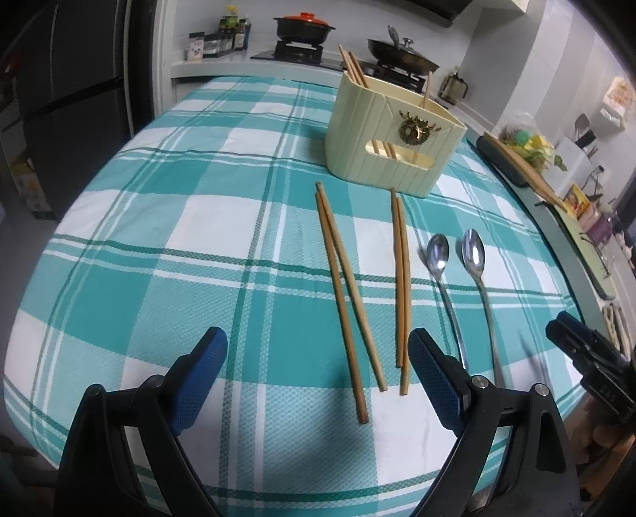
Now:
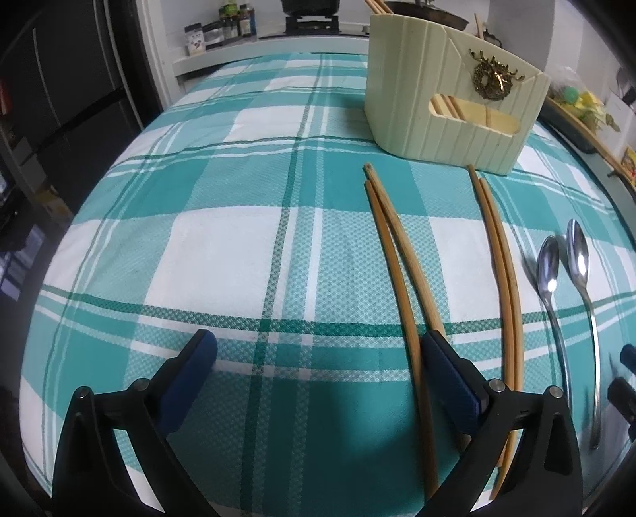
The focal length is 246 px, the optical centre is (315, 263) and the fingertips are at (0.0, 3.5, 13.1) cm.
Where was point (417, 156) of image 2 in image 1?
[354, 180]
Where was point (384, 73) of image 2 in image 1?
[341, 120]
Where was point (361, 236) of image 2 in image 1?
[309, 223]
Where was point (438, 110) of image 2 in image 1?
[376, 148]
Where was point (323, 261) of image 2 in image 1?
[285, 233]
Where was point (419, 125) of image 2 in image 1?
[358, 159]
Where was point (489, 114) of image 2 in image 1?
[416, 154]
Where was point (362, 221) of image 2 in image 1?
[310, 215]
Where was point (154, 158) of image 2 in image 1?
[162, 152]
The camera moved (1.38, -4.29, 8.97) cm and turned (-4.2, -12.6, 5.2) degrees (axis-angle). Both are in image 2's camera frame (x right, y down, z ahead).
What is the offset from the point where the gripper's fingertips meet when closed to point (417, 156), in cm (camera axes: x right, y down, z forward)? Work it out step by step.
Same point in image 1: (354, 180)
Lens distortion: too large to triangulate
Depth ≈ 18.6 cm
Right of the camera ≈ 8.9 cm
Down from the camera ≈ -9.2 cm
Offset = (right, down, depth) − fingertips = (8.9, -9.2, 18.6) − (0.0, 3.5, 13.1) = (8.9, -12.7, 5.5) cm
Between the fingers? no
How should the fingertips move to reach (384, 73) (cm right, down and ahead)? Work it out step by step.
Same point in image 1: (341, 120)
Lens distortion: too large to triangulate
Depth ≈ 14.6 cm
Right of the camera ≈ 5.4 cm
Down from the camera ≈ -15.0 cm
Offset = (right, down, depth) − fingertips = (5.4, -15.0, 14.6) − (0.0, 3.5, 13.1) = (5.4, -18.5, 1.5) cm
Between the fingers? no
